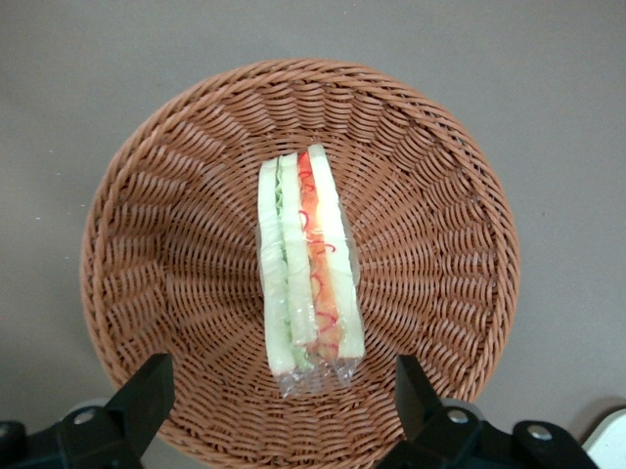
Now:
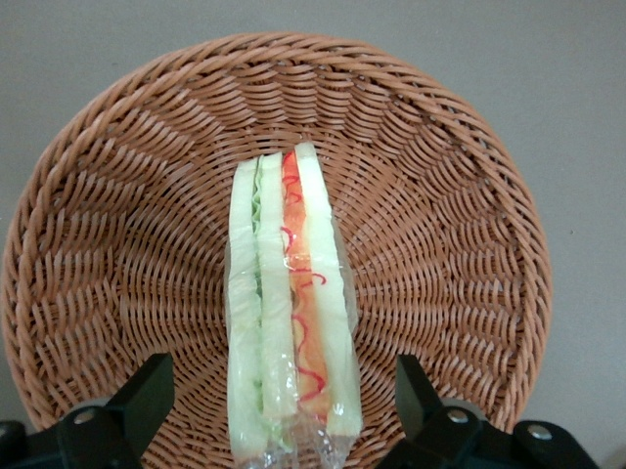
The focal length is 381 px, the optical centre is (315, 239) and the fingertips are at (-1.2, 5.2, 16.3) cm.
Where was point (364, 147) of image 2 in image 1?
[364, 146]
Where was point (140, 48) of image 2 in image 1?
[179, 71]
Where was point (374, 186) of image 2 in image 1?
[373, 178]
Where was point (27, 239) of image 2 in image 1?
[102, 226]
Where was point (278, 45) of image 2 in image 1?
[293, 69]
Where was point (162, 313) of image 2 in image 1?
[201, 287]
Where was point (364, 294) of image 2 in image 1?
[367, 268]
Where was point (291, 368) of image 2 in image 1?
[312, 308]
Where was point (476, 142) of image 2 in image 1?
[453, 140]
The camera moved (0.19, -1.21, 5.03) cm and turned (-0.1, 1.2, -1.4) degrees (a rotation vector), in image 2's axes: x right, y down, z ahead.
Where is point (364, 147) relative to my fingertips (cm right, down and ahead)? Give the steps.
Match in image 1: (364, 146)
Lens distortion: small
Without the rotation = (364, 146) rotated by (0.1, -1.2, 1.4) degrees = (358, 147)
Shift in x = 358 - 364 = -6 px, too small to triangulate
Estimated depth ~ 23.4 cm
Right of the camera = (x - centre x) * depth / focal length = (364 - 315) * 23.4 / 381 = 3.0 cm
Down from the camera = (y - centre y) * depth / focal length = (147 - 239) * 23.4 / 381 = -5.7 cm
Offset = (right, down, depth) - fingertips = (3.0, -5.7, 23.4) - (-1.2, 5.2, 16.3) = (4.2, -10.9, 7.1) cm
Is that point where the fingertips would close? no
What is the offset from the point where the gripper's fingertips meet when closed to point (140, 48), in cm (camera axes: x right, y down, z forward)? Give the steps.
Match in image 1: (179, 71)
Lens distortion: small
Without the rotation = (179, 71) rotated by (0.1, -1.2, 1.4) degrees = (174, 66)
Shift in x = 174 - 140 = 34 px
Pixels from centre = 174 - 315 = -141 px
Depth = (focal length * move right - pixels from centre * move ahead) / shift = (381 * 0.19 - (-141) * 5.03) / 34 = (72.39 - (-709.23)) / 34 = 781.62 / 34 = 23.0 cm
Right of the camera ~ -10.7 cm
Down from the camera ~ -11.7 cm
Offset = (right, down, depth) - fingertips = (-10.7, -11.7, 23.0) - (-1.2, 5.2, 16.3) = (-9.5, -16.9, 6.7) cm
Is that point where the fingertips would close? no
